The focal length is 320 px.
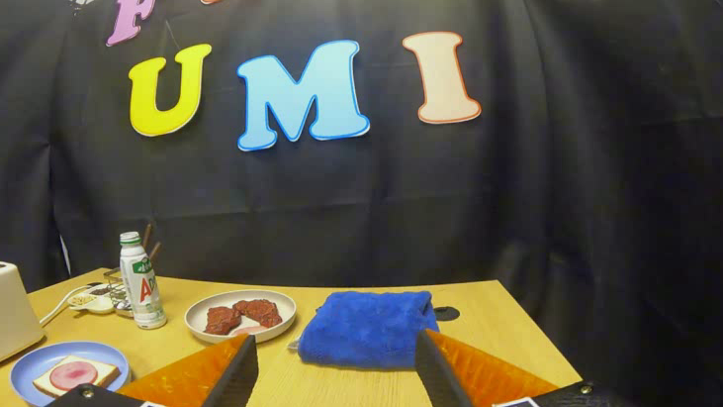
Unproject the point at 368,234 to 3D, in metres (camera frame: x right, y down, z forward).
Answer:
(0.018, 0.088, 0.809)

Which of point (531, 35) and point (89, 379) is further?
point (531, 35)

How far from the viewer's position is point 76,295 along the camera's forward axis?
52.7 cm

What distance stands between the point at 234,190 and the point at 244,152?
122 millimetres

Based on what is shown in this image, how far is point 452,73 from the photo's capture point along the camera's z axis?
2.534 feet

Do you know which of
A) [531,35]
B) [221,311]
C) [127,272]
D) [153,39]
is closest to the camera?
[127,272]

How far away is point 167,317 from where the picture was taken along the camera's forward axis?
0.530 m

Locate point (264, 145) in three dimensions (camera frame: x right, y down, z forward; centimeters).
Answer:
(-25.2, -17.7, 81.1)

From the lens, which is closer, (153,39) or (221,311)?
(221,311)

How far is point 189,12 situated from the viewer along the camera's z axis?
80.6cm

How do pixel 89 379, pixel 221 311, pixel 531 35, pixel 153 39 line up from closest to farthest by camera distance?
1. pixel 89 379
2. pixel 221 311
3. pixel 531 35
4. pixel 153 39

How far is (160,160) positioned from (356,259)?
658 millimetres

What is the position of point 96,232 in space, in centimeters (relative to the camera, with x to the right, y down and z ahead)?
(-90.4, 10.9, 83.5)

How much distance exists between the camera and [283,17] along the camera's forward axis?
79.2cm

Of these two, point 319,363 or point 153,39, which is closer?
point 319,363

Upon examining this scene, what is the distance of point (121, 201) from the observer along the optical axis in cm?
82.4

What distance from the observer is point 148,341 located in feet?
1.396

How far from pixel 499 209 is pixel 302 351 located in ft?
2.094

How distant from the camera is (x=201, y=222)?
82.4 cm

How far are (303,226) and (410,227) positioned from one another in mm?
273

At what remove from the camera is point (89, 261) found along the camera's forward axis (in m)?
0.847

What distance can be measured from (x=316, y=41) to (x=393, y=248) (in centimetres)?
67.7

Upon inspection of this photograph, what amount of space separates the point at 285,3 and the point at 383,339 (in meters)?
1.018
